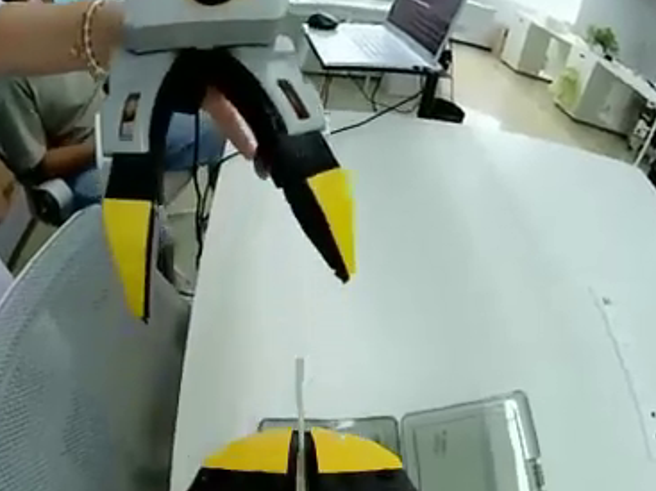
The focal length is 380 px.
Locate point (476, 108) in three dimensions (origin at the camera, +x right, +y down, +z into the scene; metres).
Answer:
(1.242, -1.134, 2.809)

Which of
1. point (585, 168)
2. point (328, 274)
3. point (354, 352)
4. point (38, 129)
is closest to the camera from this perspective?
point (354, 352)

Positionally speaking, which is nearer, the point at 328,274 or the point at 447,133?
the point at 328,274

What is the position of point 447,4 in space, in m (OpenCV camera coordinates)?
(0.278, -0.532, 0.682)

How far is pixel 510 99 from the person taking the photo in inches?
124.40

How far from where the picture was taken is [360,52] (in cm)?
77.2

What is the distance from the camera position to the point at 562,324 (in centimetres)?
44.1

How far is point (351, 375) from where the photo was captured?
36.3 centimetres

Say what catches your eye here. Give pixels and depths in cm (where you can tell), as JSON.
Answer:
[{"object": "clear flat lid", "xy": [474, 470]}, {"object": "divider", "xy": [299, 390]}, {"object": "white mesh chair", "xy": [43, 416]}, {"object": "laptop", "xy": [394, 22], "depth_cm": 91.1}]

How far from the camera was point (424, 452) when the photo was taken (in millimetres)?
279

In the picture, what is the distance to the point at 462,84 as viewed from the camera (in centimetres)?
316.8

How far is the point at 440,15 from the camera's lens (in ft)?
2.322

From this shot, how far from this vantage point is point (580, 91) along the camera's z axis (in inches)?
116.94

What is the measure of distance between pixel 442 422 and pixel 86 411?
30.4 cm

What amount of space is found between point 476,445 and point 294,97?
0.983ft

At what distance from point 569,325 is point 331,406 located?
35.3cm

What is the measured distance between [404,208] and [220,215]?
268 millimetres

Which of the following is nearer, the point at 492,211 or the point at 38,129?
the point at 492,211
